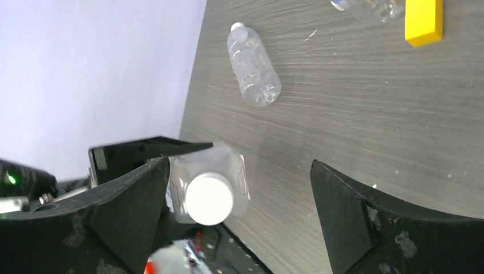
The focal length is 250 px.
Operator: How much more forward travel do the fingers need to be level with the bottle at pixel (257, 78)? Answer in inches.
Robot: 8.7 inches
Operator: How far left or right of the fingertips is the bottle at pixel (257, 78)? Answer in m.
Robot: 0.024 meters to the right
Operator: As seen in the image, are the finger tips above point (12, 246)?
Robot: yes
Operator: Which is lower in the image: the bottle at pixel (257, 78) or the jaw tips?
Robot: the jaw tips
